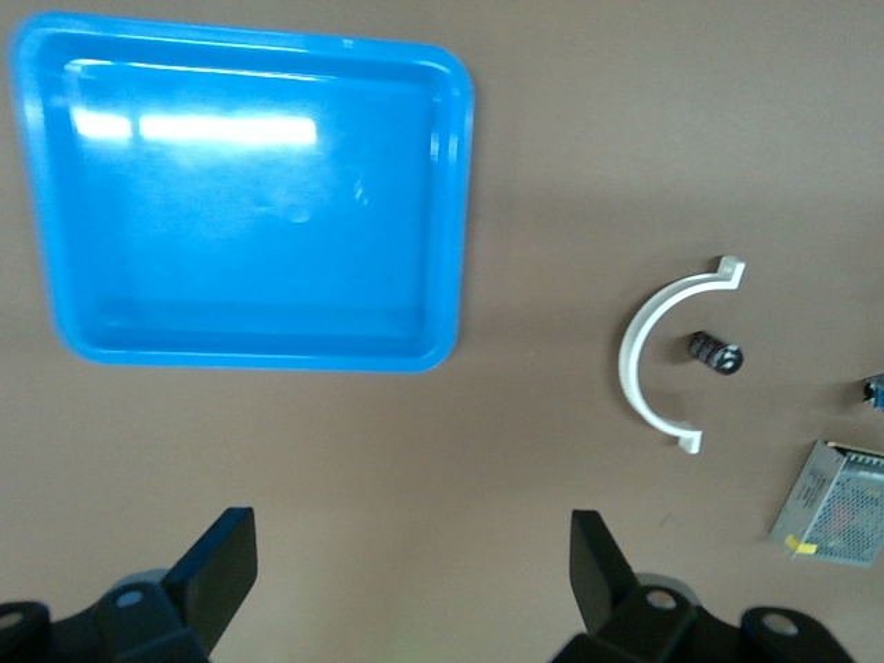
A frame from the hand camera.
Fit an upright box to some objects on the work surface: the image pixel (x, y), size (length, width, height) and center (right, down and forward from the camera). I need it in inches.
blue plastic tray: [203, 195]; [13.2, 10.2, 1.0]; [-6.0, -3.9, 17.4] in
small black cylinder: [723, 357]; [1.2, 1.0, 1.8]; [10.1, 0.7, 19.8] in
white curved plastic part: [728, 276]; [7.7, 3.9, 1.0]; [8.6, 0.9, 20.3] in

